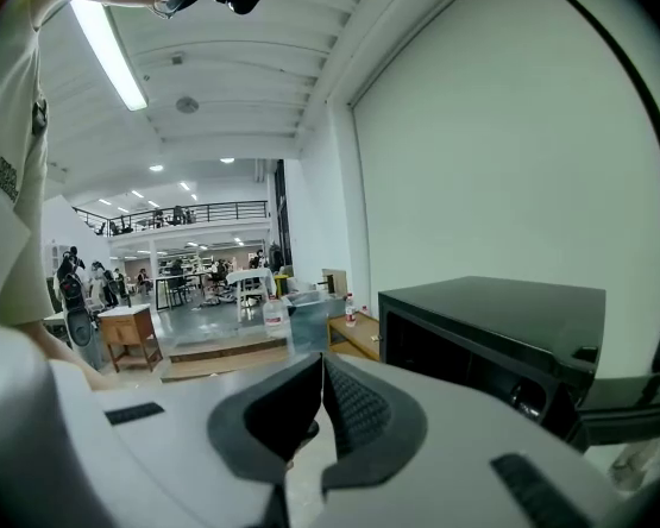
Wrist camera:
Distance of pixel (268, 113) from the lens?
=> About 172.1 cm from the camera.
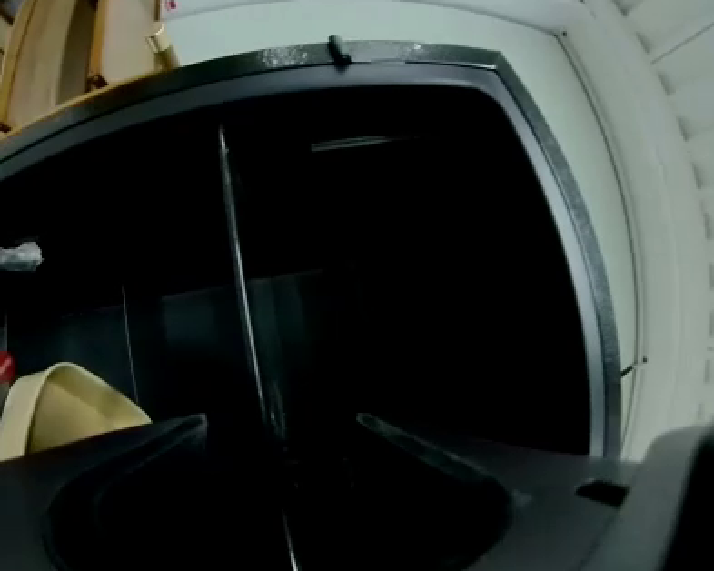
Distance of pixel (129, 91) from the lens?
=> About 8.8 cm from the camera.
